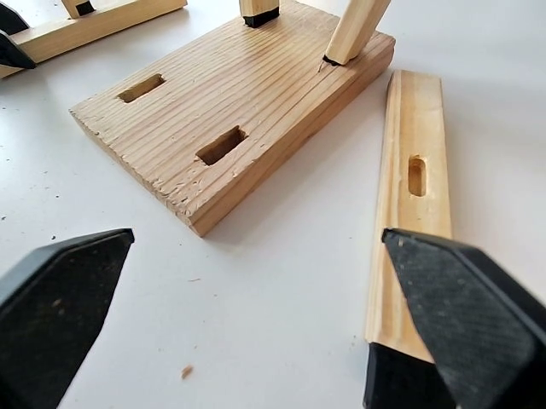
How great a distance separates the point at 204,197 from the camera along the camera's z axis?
14.2 cm

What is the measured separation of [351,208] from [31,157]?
0.234 m

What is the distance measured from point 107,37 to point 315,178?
27.5cm

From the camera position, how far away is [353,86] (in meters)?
0.199

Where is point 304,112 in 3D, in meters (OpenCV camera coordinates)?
(0.025, -0.073, 0.175)

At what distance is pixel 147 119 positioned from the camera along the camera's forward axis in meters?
0.176

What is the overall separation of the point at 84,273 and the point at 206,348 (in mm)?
76

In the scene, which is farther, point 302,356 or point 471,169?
point 471,169

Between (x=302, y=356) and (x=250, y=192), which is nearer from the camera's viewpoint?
(x=302, y=356)

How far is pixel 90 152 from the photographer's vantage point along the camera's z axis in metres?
0.192

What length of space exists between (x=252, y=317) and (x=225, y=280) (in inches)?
0.96

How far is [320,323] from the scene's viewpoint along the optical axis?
12.9 cm

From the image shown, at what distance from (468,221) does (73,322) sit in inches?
7.45

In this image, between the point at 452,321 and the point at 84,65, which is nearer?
the point at 452,321

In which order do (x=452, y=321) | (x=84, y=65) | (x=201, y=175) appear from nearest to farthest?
(x=452, y=321), (x=201, y=175), (x=84, y=65)

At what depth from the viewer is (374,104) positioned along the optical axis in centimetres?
20.9

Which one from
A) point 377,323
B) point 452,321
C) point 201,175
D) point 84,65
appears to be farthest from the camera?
point 84,65

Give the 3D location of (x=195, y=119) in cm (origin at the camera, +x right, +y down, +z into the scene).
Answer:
(-4.7, -6.7, 17.5)

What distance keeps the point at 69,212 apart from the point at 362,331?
7.39 inches

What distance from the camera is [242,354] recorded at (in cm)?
12.4

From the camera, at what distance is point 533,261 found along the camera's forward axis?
138 mm

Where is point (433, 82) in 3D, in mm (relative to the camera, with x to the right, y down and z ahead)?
(125, -103, 193)

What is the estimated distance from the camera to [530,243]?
0.467 ft
